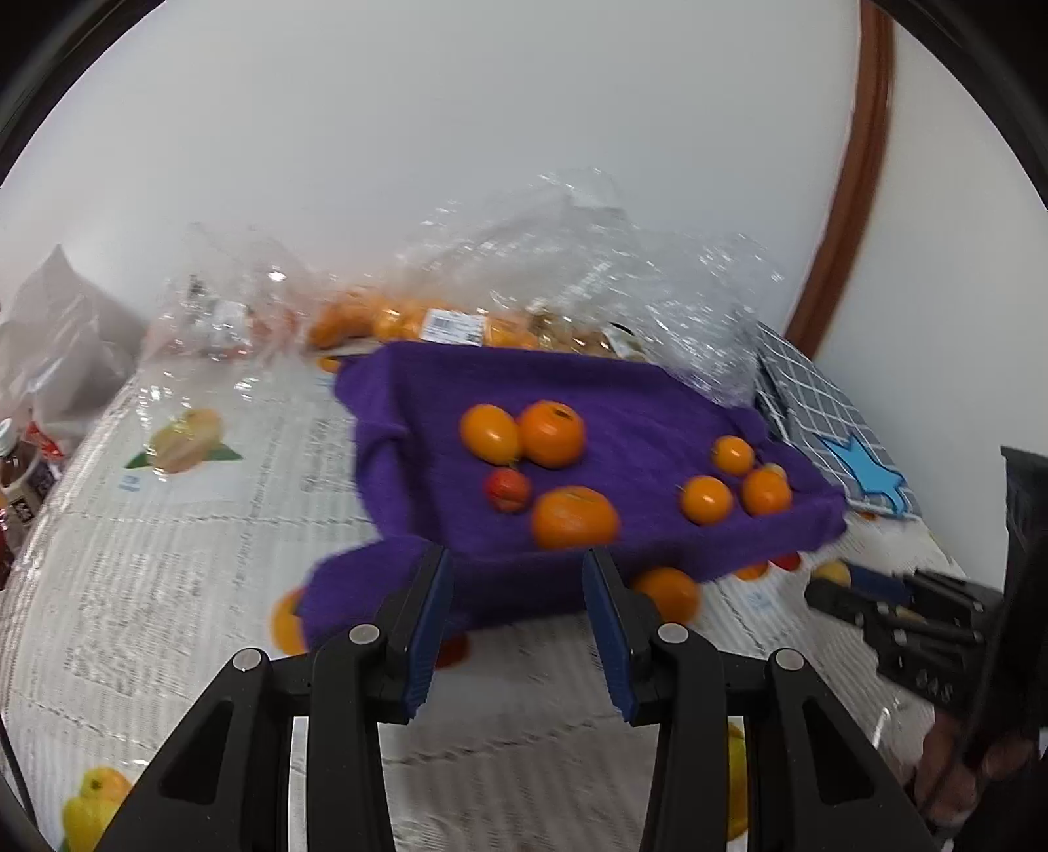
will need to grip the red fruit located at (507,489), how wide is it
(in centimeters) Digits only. 2.5
